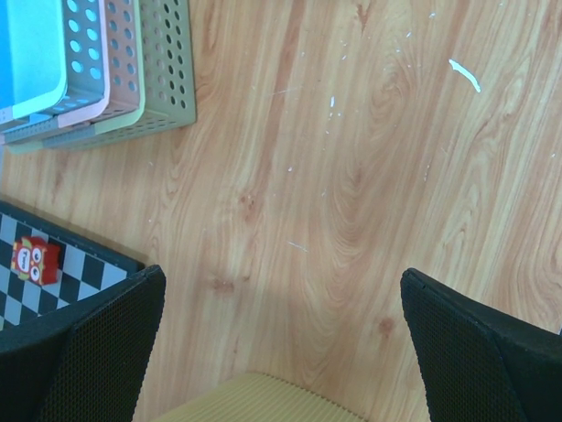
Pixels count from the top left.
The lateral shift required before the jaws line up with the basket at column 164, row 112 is 11.3 cm to the left.
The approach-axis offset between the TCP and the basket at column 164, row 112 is 22.8 cm.
